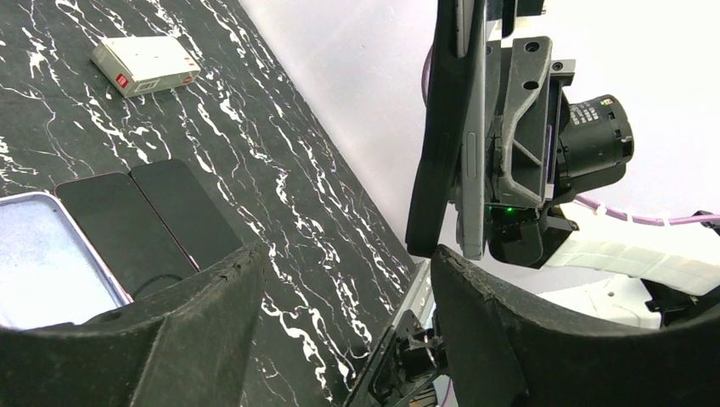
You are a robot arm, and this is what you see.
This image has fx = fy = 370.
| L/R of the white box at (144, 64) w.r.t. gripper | left |
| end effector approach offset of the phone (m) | 0.012 |
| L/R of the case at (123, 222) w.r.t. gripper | left |
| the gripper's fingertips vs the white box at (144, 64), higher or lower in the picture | lower |
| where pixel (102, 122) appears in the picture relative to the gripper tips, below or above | above |
